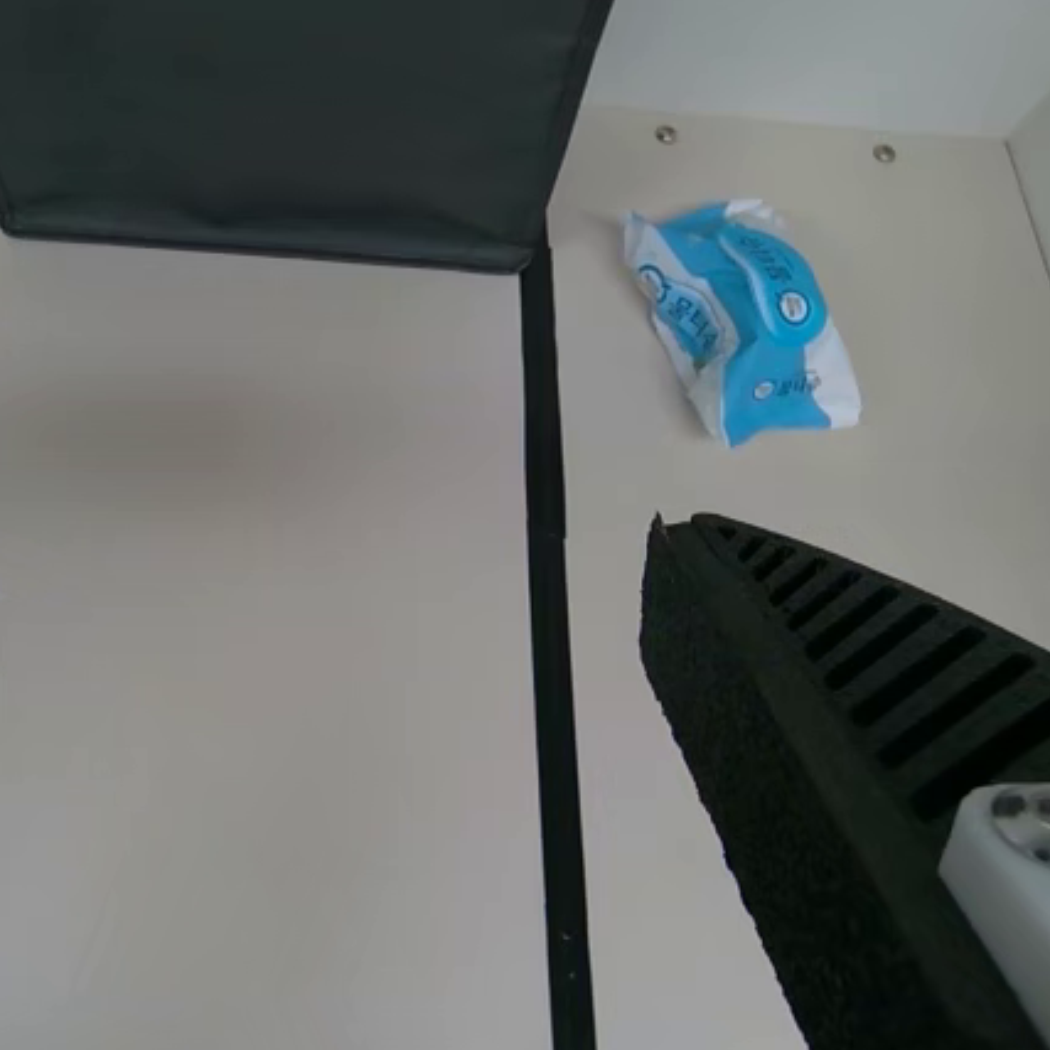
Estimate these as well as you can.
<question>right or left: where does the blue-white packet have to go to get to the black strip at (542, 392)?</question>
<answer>left</answer>
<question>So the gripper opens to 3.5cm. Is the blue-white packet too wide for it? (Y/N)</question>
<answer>Y</answer>
